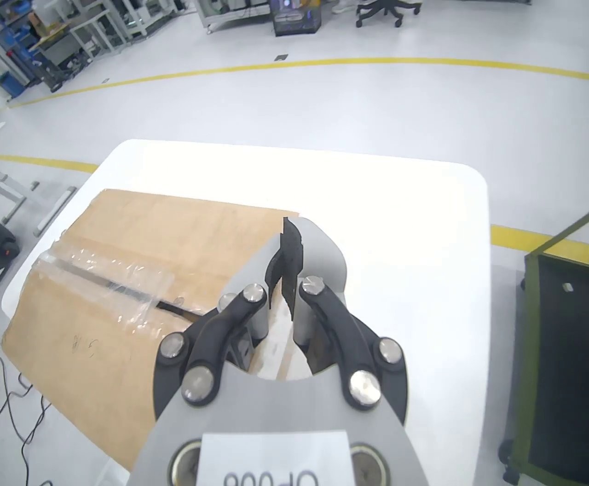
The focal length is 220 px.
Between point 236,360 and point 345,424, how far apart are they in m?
0.040

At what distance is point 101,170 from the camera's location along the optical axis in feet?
2.145

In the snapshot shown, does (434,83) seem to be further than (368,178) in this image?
Yes

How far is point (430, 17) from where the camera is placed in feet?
6.228

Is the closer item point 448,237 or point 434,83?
point 448,237

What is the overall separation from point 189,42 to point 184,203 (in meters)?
3.791

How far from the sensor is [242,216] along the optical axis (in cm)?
23.1

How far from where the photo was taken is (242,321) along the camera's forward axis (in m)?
0.077

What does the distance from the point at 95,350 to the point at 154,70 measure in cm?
350.1

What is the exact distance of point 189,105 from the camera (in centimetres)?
195.0

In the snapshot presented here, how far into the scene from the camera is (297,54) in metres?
2.000

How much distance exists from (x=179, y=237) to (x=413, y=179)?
0.391 metres

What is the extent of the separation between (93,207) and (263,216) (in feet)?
0.860

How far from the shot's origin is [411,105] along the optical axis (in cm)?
136.1

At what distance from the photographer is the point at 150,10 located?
3388mm

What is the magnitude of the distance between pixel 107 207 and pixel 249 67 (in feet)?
7.758

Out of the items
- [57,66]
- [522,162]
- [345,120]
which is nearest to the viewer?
[522,162]

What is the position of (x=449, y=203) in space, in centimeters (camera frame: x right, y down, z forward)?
(26.9, -5.0, 35.2)

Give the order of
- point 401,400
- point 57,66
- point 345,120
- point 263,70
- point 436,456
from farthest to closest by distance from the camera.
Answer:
point 57,66, point 263,70, point 345,120, point 436,456, point 401,400

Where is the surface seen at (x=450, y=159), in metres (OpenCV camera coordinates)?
(0.858, -0.390, 1.109)

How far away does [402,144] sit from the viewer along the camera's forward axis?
1.223 meters

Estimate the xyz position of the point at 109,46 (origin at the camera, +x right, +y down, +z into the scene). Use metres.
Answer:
(-2.883, -3.055, 3.260)

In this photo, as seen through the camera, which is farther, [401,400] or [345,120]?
[345,120]
